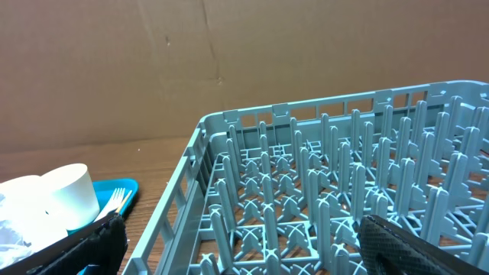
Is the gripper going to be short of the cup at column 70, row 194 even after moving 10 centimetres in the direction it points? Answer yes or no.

Yes.

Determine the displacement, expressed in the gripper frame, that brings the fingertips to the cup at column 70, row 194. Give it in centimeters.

The gripper should go 24.6 centimetres left, 15.0 centimetres down and 21.1 centimetres forward.

